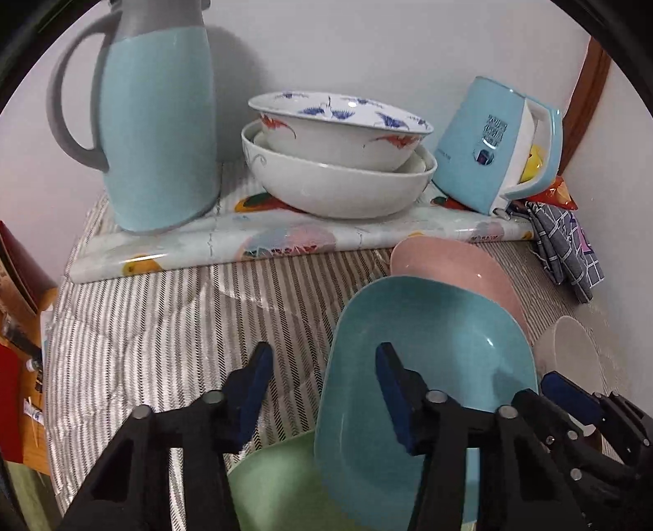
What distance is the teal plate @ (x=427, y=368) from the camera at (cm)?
13.4 centimetres.
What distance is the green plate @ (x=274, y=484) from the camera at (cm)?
9.2 centimetres.
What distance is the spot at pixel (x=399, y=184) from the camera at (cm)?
17.8 centimetres.
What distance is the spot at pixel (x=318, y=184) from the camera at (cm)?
17.5 centimetres.
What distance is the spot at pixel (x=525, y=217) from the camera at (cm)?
32.0 centimetres.
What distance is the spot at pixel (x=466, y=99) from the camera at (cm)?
26.4 centimetres.
